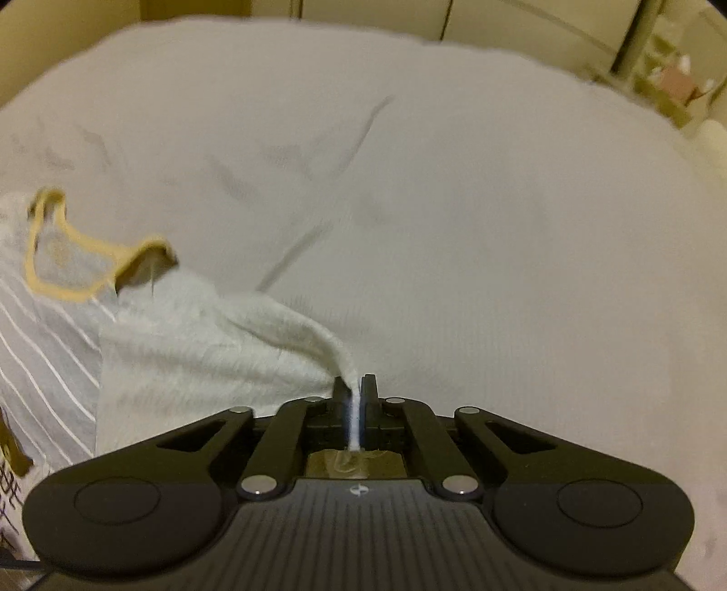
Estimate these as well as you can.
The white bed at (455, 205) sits 0.27 meters from the camera.
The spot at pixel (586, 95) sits 0.39 meters from the camera.
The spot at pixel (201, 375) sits 0.15 meters from the camera.
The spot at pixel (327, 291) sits 0.21 meters from the camera.
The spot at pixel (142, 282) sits 0.18 meters from the camera.
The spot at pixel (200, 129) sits 0.29 meters from the camera.
